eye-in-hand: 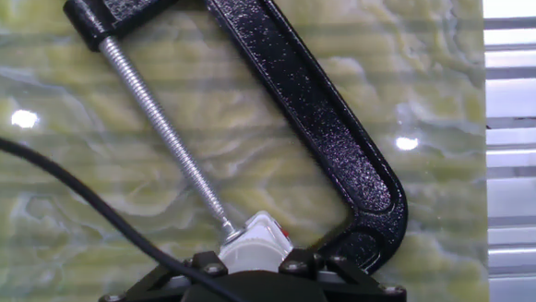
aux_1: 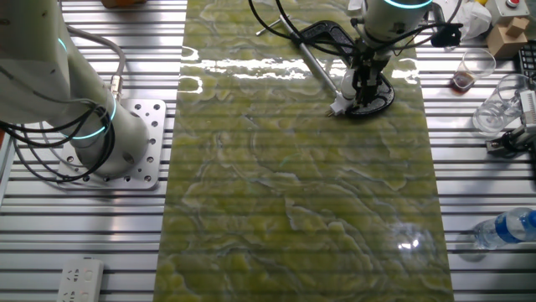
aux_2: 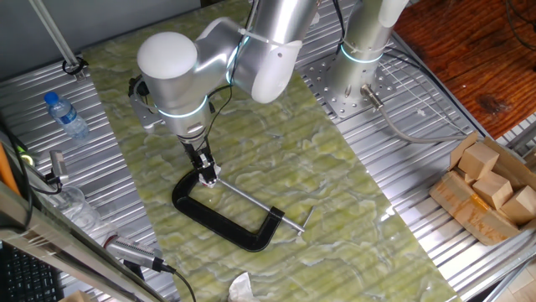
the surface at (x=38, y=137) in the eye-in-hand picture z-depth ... 32.8 centimetres.
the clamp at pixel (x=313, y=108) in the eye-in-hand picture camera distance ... 31.8 centimetres.
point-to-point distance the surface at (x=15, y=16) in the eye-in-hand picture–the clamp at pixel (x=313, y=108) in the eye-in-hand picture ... 24.6 centimetres.
